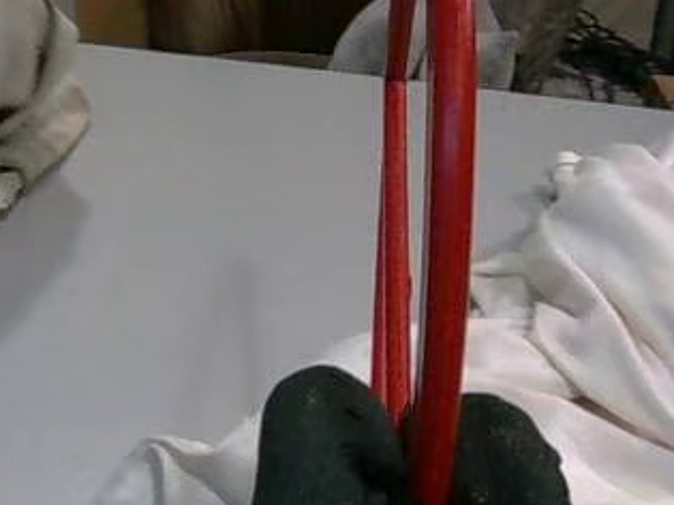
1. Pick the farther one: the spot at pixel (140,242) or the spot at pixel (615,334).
The spot at pixel (140,242)
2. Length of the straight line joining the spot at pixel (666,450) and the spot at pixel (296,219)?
Roughly 258 millimeters
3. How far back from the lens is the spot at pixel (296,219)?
Roughly 485 millimeters
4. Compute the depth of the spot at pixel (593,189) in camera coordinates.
Roughly 353 millimeters
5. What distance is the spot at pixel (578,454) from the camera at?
Roughly 268 millimeters
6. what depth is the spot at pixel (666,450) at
Roughly 276 millimeters
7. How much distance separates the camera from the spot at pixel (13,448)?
Roughly 288 millimeters
